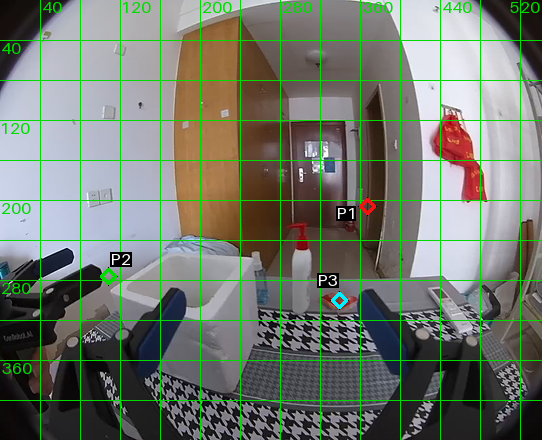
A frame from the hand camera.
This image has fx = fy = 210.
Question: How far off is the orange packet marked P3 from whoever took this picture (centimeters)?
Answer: 43.1 centimetres

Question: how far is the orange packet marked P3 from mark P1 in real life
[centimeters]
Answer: 255.3 centimetres

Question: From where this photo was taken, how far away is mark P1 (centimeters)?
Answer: 264.2 centimetres

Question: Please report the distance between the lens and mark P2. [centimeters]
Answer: 94.7 centimetres

